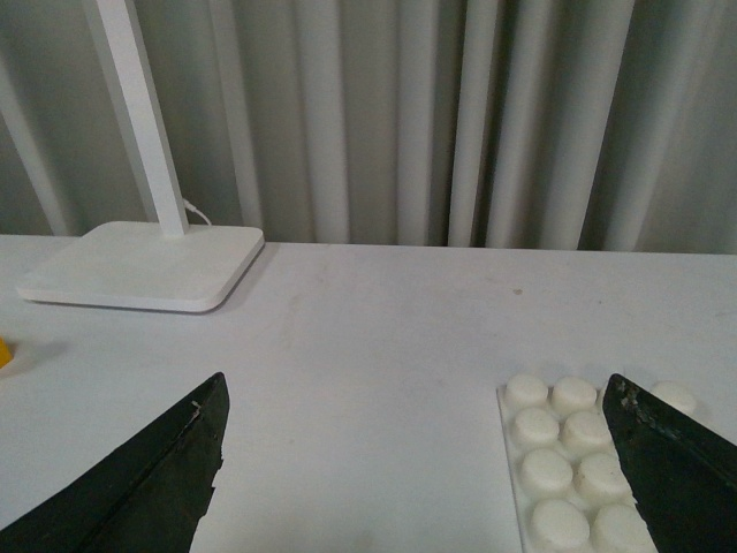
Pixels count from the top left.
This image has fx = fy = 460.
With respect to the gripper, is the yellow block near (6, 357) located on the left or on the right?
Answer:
left
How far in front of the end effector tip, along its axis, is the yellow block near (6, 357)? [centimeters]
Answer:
20.6
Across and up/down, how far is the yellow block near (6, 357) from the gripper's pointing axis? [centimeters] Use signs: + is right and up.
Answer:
[-29.7, -16.3]
